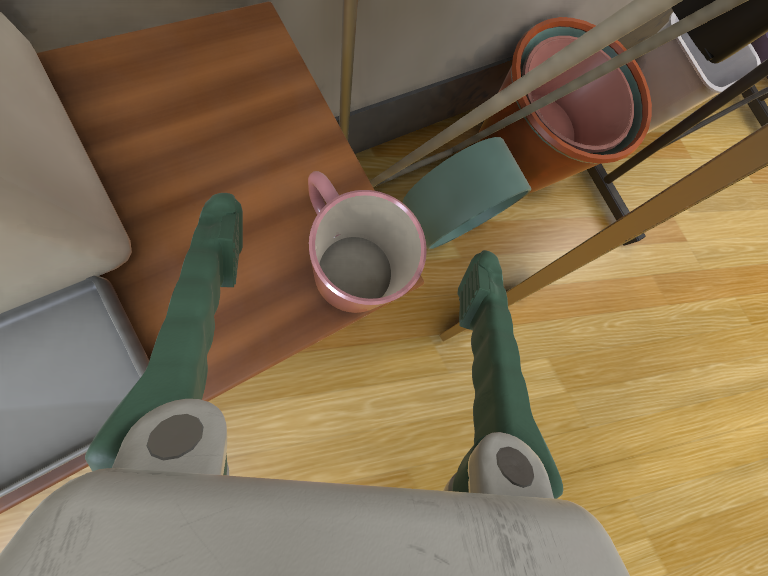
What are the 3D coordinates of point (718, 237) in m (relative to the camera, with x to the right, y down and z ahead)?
(1.068, -0.161, 0.984)

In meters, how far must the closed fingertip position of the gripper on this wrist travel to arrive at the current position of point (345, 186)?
0.16

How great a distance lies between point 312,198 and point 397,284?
0.10 meters

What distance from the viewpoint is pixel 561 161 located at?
0.65 meters

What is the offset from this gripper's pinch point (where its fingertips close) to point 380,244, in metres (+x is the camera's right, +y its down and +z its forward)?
(0.010, -0.019, 0.116)

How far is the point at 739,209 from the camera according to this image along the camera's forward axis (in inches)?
40.34

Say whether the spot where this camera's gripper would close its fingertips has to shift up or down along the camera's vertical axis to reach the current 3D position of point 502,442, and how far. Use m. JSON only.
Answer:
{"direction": "down", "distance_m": 0.062}

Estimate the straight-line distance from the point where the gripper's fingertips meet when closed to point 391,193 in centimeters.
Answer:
63.9

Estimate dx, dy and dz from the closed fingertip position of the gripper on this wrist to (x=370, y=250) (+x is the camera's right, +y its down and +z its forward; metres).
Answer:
(0.000, -0.014, 0.120)

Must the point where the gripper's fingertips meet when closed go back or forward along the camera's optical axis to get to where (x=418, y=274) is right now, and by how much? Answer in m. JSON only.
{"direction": "forward", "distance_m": 0.035}

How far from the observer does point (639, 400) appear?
2.713 ft

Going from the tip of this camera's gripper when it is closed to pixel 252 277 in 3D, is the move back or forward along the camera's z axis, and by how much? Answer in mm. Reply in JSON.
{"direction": "forward", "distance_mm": 100}

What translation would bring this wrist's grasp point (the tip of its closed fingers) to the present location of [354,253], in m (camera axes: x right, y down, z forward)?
(-0.015, -0.010, 0.116)

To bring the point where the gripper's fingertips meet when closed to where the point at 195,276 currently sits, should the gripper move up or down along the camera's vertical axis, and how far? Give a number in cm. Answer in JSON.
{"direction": "down", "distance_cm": 1.8}

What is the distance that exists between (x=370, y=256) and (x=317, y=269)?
10.3cm

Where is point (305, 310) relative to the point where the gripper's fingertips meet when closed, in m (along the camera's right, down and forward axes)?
(-0.058, 0.043, 0.105)

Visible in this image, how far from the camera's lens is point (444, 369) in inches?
28.77

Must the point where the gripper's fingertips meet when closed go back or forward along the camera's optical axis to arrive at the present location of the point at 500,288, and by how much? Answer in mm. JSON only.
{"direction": "back", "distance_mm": 20}

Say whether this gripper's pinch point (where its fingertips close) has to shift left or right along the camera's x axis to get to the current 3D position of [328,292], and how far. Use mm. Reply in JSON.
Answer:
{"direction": "left", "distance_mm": 26}

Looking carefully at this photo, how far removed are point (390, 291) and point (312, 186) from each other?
104 mm
